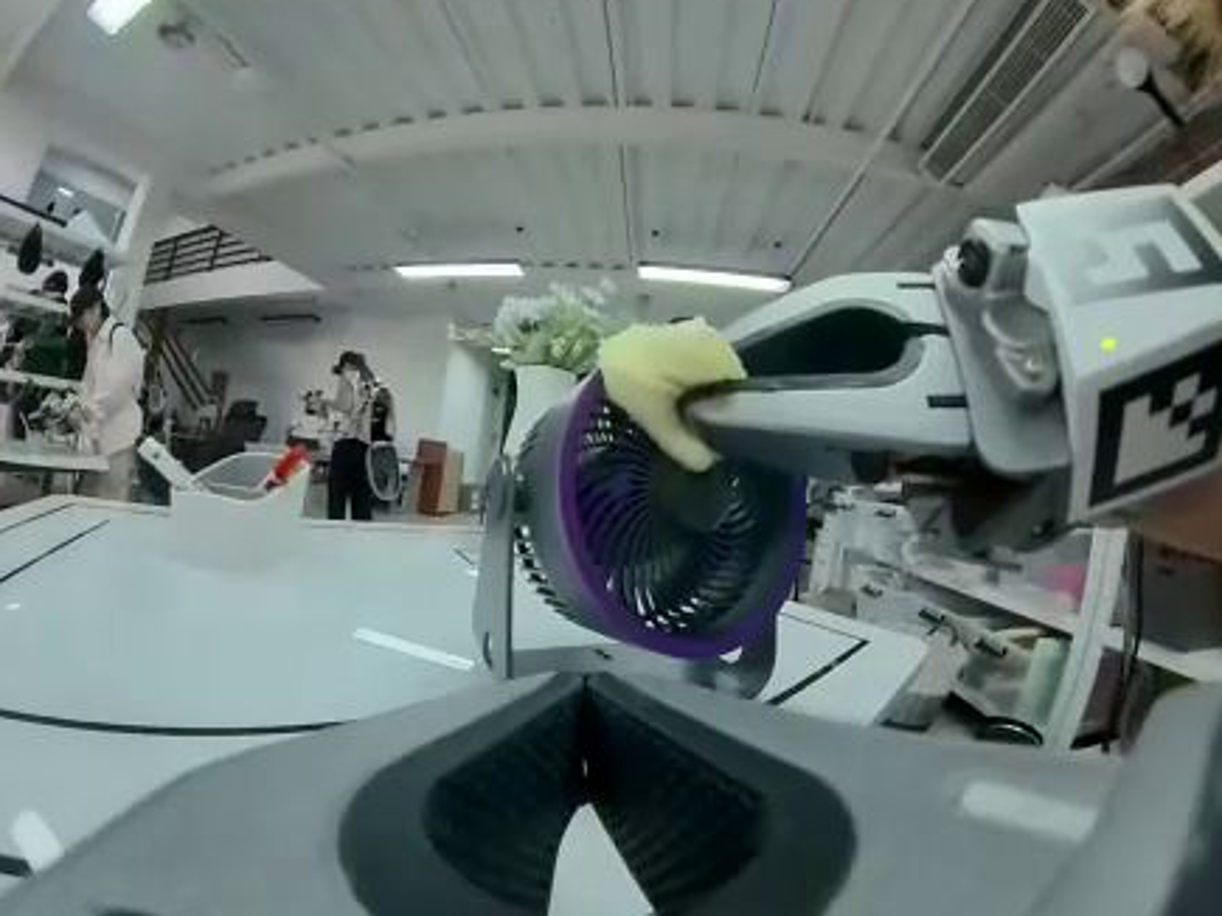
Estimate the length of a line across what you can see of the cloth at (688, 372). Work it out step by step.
True size ≈ 5.0 cm
Edge pixels: (638, 423), (723, 338)
Size in pixels = √((723 − 638)² + (423 − 338)²) = 120 px
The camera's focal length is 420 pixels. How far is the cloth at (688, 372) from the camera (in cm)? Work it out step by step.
Distance from the camera = focal length × true size / size in pixels = 420 × 5.0 / 120 = 17.5 cm
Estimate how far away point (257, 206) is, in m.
2.93
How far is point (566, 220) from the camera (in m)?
3.24
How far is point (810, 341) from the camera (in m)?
0.16
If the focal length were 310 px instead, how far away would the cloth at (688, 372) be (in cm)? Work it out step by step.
Distance from the camera = focal length × true size / size in pixels = 310 × 5.0 / 120 = 12.9 cm
